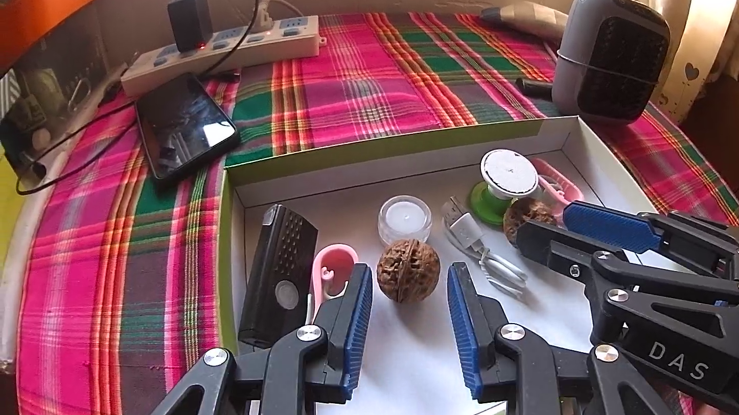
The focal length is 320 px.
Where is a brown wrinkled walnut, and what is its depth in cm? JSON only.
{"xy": [410, 264], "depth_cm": 13.4}
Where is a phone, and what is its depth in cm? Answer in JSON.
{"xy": [185, 130], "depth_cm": 20.2}
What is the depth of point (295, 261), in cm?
13.3
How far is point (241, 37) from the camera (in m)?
0.267
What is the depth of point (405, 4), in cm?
44.7
